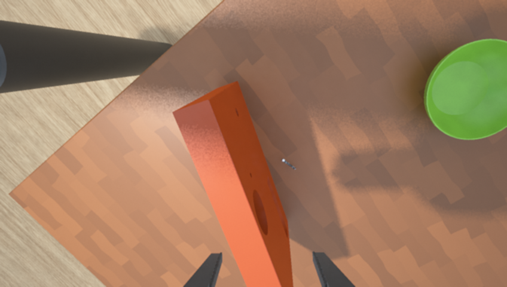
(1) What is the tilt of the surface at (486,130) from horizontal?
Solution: 70°
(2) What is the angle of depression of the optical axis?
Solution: 73°
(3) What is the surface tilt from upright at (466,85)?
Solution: 90°
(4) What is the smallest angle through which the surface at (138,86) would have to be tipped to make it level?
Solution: 0°
